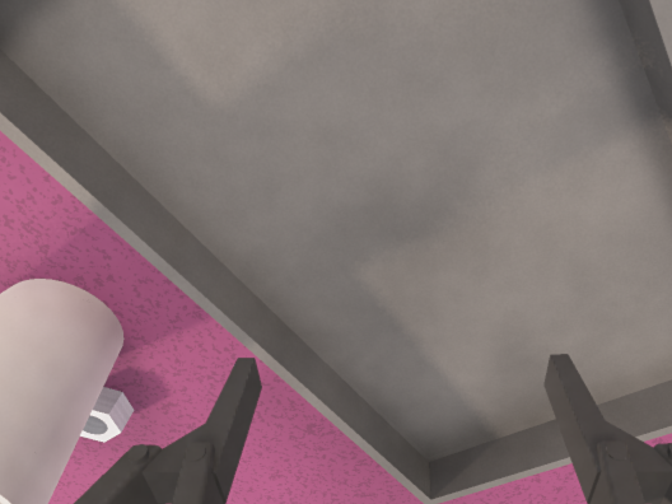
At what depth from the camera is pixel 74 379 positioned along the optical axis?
0.19m

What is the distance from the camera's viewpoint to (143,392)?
0.828 ft

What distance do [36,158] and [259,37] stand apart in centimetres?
7.9

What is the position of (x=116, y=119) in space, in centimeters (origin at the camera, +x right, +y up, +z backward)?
(-7.4, 4.6, -16.1)

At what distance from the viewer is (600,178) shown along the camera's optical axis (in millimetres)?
149

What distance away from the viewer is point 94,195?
156mm

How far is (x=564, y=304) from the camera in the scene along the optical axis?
0.600ft

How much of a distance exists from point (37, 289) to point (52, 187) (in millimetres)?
48

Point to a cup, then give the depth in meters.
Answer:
[8,415], 0.162 meters

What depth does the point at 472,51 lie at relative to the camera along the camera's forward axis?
132 mm

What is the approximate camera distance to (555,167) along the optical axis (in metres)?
0.15

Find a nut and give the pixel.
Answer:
(111, 413)

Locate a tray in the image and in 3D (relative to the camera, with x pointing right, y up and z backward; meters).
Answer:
(382, 144), at (0.017, 0.037, -0.153)

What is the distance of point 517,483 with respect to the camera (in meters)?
0.27

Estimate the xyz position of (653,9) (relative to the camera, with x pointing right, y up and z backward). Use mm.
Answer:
(79, 60, -102)
